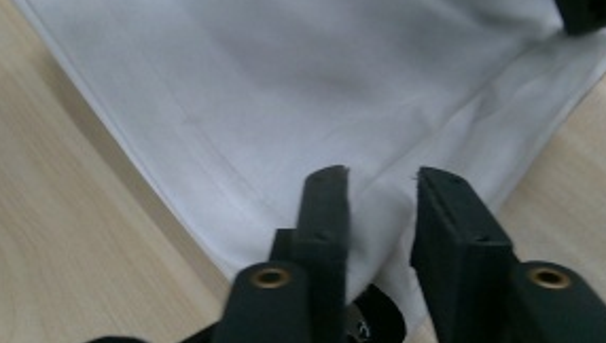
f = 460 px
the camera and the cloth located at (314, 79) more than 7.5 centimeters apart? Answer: Yes.
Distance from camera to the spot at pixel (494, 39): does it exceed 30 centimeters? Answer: No.
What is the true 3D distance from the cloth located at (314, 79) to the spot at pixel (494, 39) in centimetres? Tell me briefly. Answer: Close to 6.0 centimeters.
